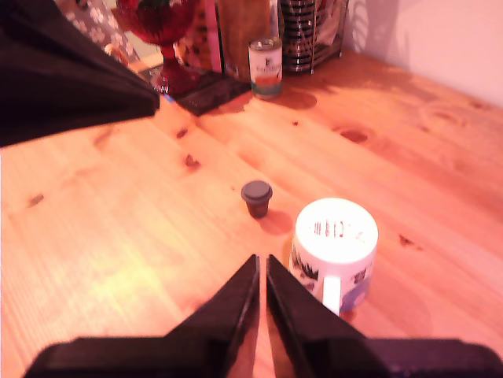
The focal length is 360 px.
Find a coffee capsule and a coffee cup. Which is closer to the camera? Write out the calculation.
Coffee capsule: at (256, 196), depth ≈ 39.7 cm
Coffee cup: at (335, 237), depth ≈ 29.3 cm
Depths: 29.3 < 39.7
Answer: coffee cup
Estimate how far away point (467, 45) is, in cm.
57.5
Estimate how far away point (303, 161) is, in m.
0.50
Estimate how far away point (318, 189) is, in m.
0.46
